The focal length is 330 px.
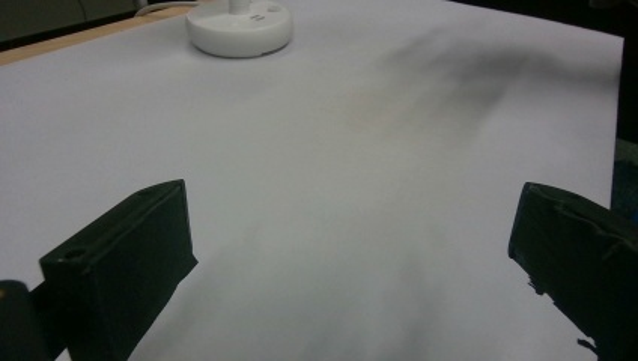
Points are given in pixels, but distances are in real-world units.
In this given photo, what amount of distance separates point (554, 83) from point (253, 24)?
311 mm

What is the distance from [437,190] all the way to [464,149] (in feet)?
0.178

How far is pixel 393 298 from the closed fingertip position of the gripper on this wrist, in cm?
7.1

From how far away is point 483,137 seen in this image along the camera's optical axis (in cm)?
25.5

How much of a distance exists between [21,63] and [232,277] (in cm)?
34.2

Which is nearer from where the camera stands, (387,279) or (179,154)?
(387,279)

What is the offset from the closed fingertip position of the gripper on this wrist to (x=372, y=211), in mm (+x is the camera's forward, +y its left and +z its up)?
(84, -23, -11)

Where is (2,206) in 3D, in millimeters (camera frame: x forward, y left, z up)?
(192, 187, -15)

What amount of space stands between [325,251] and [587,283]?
12.3 centimetres

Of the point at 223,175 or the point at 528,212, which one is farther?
the point at 223,175

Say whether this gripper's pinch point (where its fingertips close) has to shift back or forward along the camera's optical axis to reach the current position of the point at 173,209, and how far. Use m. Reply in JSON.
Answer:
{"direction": "back", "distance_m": 0.038}

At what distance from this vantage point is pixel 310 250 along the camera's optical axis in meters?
0.176

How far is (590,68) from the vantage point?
35.5 cm

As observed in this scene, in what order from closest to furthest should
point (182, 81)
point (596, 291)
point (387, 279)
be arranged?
point (596, 291) → point (387, 279) → point (182, 81)

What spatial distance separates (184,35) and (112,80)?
12.0 centimetres

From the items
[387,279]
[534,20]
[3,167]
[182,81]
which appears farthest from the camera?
[534,20]

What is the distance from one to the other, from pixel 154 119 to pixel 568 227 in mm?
273

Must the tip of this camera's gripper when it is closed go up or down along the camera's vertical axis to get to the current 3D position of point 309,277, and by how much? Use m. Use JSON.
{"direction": "down", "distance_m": 0.041}

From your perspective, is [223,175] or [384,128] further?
[384,128]

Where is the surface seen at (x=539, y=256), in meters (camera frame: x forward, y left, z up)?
(0.074, -0.050, -0.017)

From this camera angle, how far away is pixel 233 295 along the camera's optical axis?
6.15 inches

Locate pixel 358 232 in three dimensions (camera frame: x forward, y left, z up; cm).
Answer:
(18.6, -2.3, -2.9)

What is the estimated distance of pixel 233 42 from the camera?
1.082 ft

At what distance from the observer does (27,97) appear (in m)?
0.280

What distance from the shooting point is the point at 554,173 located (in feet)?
0.745

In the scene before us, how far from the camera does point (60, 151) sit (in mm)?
230

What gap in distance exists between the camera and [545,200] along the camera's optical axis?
0.072 meters
